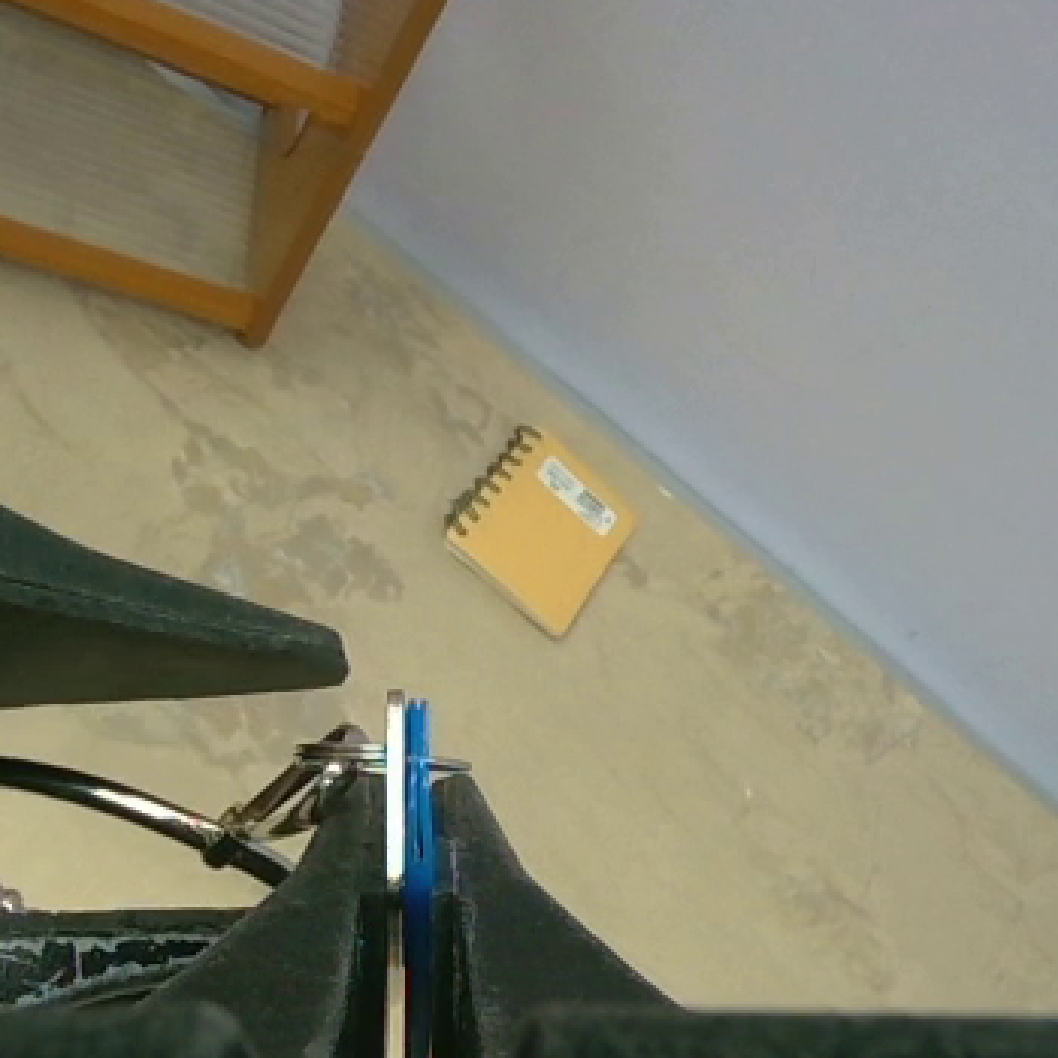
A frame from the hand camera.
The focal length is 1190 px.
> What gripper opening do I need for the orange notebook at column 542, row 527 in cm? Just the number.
8.3
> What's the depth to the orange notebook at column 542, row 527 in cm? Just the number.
63.5
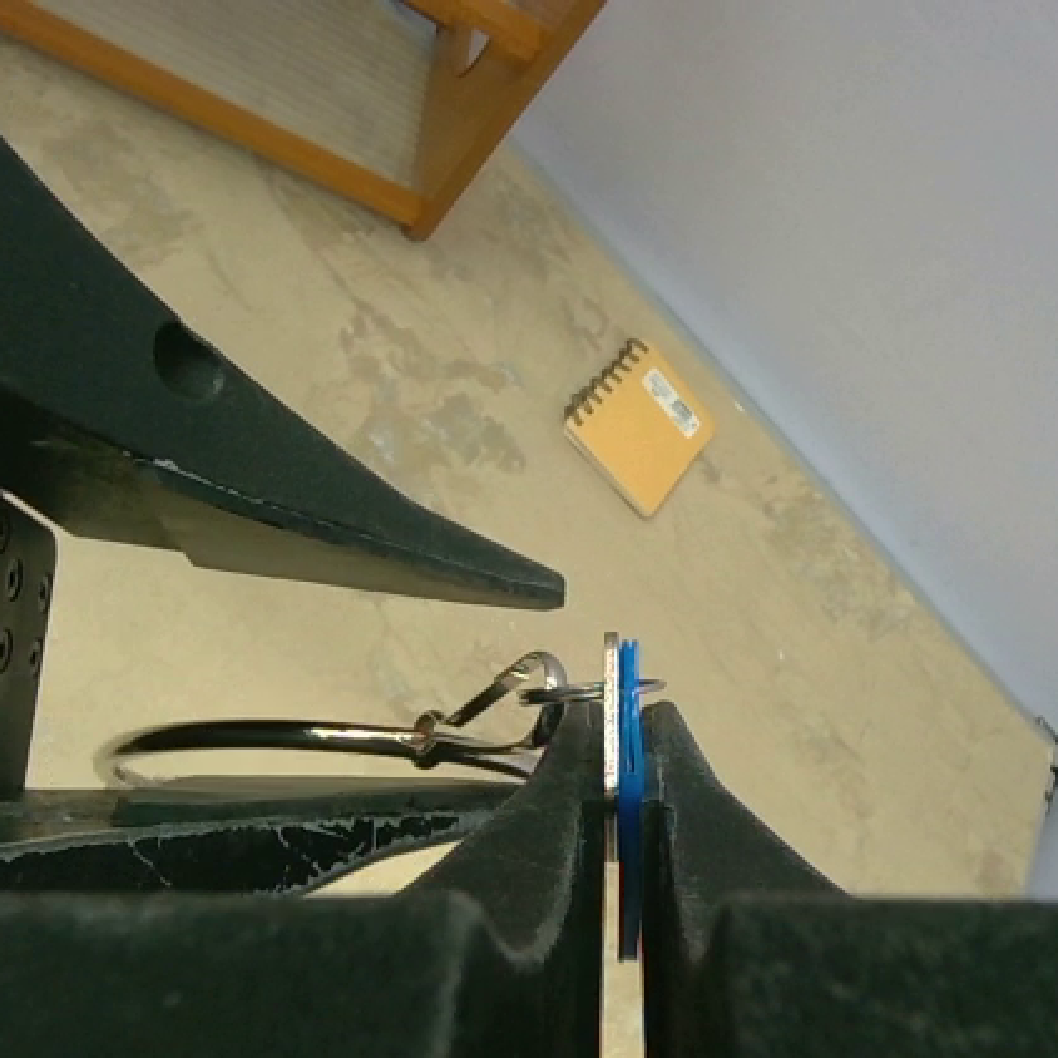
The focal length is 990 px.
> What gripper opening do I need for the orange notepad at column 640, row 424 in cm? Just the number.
8.4
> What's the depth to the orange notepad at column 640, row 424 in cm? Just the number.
63.8
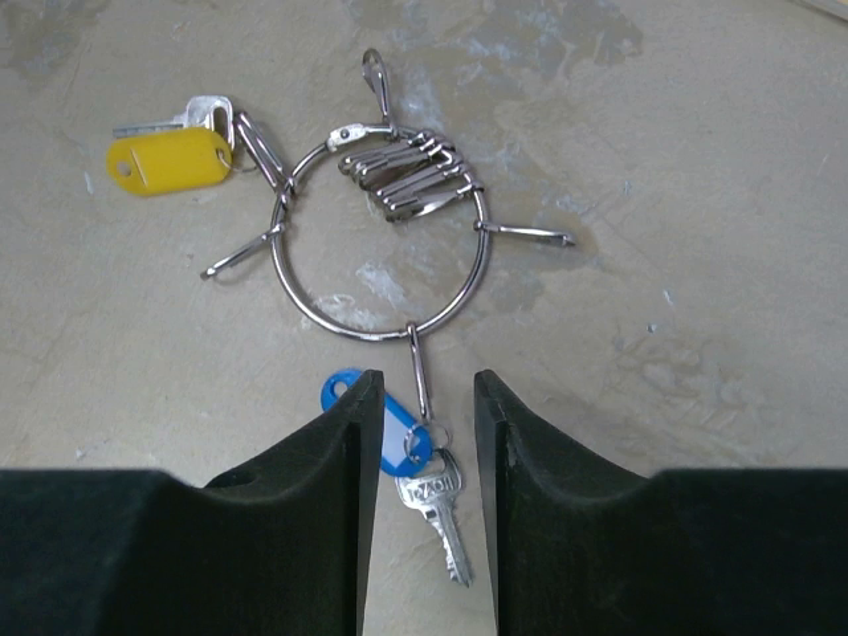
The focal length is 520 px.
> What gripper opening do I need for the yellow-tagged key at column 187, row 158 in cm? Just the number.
2.2
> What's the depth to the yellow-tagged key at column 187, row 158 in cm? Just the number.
19.9
